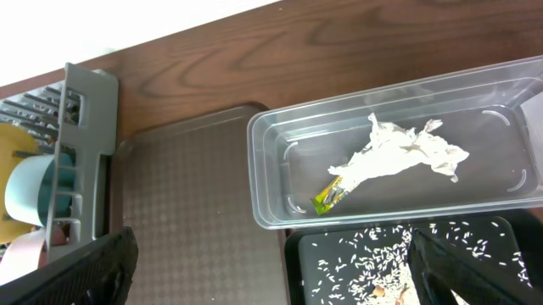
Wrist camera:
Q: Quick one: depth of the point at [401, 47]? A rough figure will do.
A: 391 millimeters
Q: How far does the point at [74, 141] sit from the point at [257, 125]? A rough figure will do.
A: 323 millimeters
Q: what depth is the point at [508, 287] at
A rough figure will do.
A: 64 millimeters
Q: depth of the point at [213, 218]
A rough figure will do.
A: 421 millimeters
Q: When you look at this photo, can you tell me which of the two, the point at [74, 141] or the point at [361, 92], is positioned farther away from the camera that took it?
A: The point at [74, 141]
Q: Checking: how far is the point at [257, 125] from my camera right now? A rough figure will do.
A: 322 millimeters
